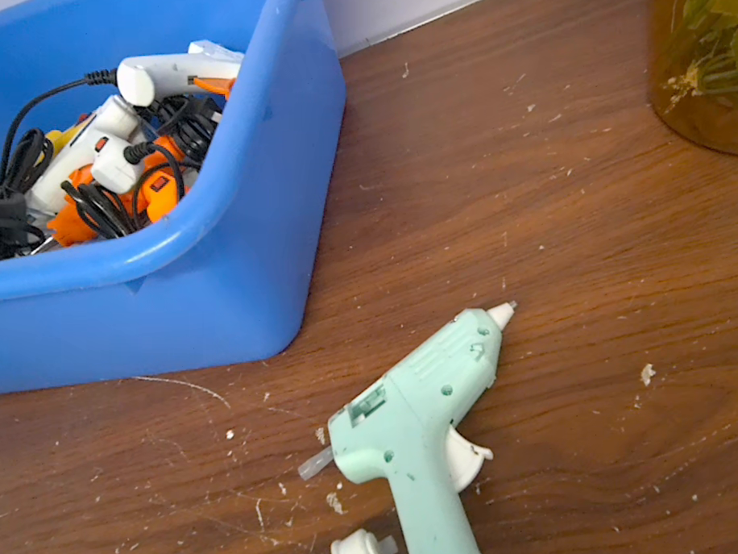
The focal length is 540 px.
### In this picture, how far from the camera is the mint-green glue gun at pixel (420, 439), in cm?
24.1cm.

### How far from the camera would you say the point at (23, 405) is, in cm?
40.2cm.

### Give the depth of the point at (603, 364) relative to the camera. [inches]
10.2in.

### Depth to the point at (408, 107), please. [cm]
43.8cm.

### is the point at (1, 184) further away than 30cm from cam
Yes.

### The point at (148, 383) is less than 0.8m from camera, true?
Yes.

